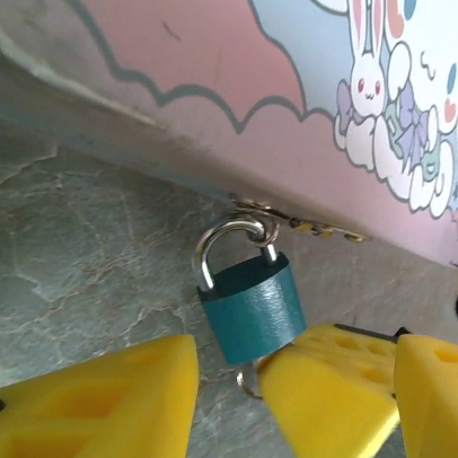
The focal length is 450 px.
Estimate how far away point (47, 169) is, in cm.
10.8
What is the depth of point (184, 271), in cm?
15.0
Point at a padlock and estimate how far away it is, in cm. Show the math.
Pixel: (252, 302)
Endpoints: (203, 305), (290, 268)
Size in the image = sqrt((290 - 203)**2 + (305 - 268)**2) = 95 px
Real size ~ 2.5 cm
Depth = focal length * real size / size in the image = 450 * 2.5 / 95 = 11.8 cm
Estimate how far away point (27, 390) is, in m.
0.068
